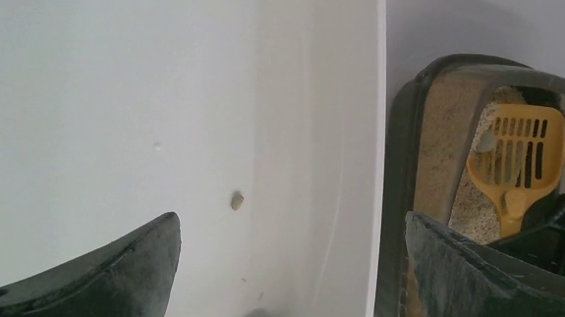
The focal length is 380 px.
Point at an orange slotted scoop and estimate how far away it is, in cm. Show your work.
Position in the image: (518, 173)
Edge pixels: (493, 204), (550, 108)
Size in pixels = sqrt((550 - 493)^2 + (204 - 108)^2) = 112 px
Physical size: about 12.9 cm
Depth = focal length * physical size / size in pixels = 380 * 12.9 / 112 = 43.8 cm
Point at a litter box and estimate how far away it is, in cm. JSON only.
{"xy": [178, 75], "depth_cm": 32.1}
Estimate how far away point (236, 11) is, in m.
0.34
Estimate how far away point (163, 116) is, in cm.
31.9
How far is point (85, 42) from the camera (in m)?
0.29
